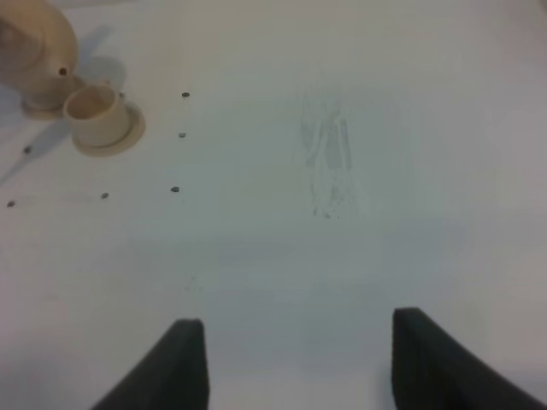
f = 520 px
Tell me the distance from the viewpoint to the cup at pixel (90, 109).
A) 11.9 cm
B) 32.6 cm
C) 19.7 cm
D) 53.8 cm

D) 53.8 cm

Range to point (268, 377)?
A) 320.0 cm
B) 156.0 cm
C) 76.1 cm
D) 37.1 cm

D) 37.1 cm

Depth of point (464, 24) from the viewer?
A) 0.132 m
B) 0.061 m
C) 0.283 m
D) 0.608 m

D) 0.608 m

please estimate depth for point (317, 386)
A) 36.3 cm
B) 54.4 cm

A) 36.3 cm

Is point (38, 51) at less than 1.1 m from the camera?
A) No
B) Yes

B) Yes

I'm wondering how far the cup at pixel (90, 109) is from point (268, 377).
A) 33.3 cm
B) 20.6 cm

A) 33.3 cm

